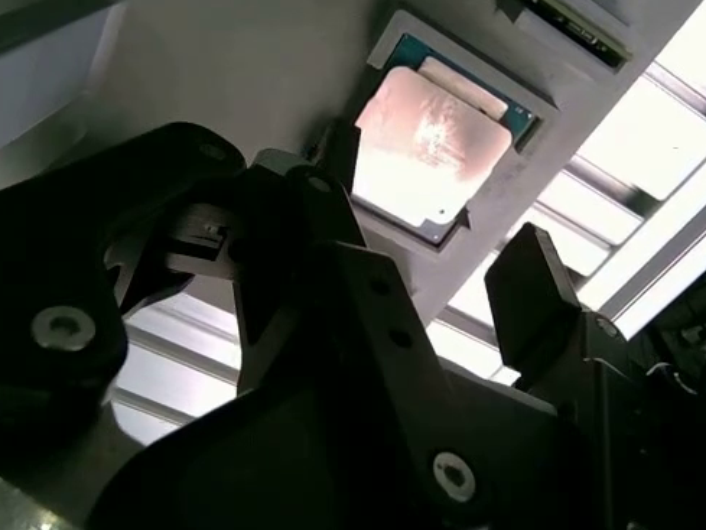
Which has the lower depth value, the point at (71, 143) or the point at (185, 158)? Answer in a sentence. Of the point at (71, 143) and the point at (185, 158), the shallower in depth is the point at (185, 158).
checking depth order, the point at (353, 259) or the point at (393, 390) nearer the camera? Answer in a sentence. The nearer to the camera, of the point at (353, 259) and the point at (393, 390), is the point at (393, 390).
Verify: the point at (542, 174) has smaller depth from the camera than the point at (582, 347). No.
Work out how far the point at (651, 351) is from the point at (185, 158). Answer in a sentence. The real-world distance between the point at (651, 351) and the point at (185, 158) is approximately 117.6 cm.
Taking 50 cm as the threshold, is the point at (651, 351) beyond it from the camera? Yes.
